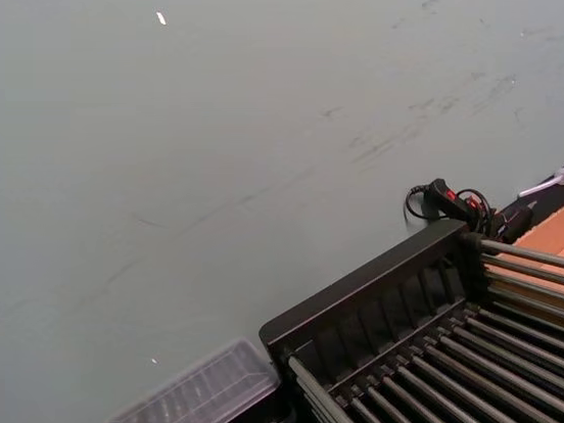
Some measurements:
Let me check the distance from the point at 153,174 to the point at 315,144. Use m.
around 0.168 m
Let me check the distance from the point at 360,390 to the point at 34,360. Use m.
around 0.315 m
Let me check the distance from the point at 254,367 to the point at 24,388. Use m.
around 0.227 m
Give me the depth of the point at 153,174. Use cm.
around 37.4 cm
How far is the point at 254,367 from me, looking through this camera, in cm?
around 41.9 cm
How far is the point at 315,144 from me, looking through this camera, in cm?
around 42.9 cm
